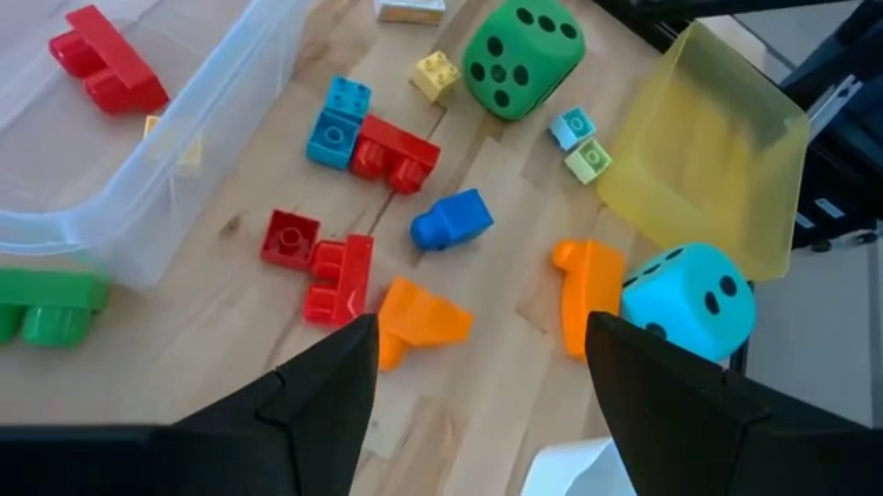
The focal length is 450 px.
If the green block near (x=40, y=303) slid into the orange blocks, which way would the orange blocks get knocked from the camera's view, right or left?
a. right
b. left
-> a
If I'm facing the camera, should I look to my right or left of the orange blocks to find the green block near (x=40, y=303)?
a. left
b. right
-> b
